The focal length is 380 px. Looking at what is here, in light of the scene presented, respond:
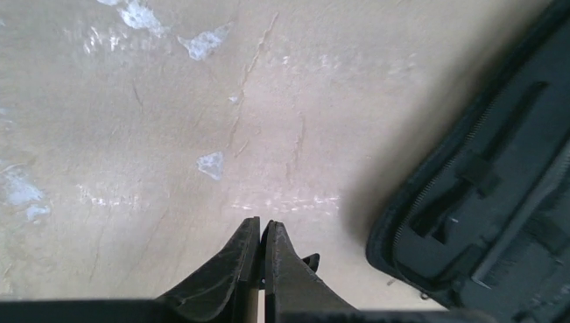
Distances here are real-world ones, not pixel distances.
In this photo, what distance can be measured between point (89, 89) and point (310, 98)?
12.4 cm

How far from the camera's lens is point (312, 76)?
22.2cm

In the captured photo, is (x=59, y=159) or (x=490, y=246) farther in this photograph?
(x=490, y=246)

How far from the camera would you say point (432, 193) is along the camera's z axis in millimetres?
225

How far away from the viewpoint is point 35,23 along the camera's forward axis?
19.4 cm

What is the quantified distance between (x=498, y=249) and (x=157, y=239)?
23.3 cm

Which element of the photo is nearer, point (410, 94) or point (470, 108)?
point (470, 108)

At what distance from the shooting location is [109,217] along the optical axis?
0.744ft

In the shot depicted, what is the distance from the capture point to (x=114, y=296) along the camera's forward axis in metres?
0.241

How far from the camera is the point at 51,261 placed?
0.228 metres

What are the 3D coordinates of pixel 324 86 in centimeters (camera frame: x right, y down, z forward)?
(2.4, -4.5, 22.5)

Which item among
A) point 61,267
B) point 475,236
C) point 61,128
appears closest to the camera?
point 61,128

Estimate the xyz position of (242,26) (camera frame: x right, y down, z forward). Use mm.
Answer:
(-23, -75, 210)

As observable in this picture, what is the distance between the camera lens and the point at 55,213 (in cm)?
22.1

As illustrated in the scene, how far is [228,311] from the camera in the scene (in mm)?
65

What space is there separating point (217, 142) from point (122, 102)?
5.7 centimetres

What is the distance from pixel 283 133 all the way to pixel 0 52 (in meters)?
0.157

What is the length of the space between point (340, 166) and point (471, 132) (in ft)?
0.257

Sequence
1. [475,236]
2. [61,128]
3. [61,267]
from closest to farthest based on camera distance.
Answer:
[61,128], [61,267], [475,236]

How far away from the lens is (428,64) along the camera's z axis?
231 millimetres

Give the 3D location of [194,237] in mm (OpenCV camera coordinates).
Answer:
(-57, 48, 238)

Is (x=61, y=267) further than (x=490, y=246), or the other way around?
(x=490, y=246)

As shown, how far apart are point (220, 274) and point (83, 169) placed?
16.5 centimetres
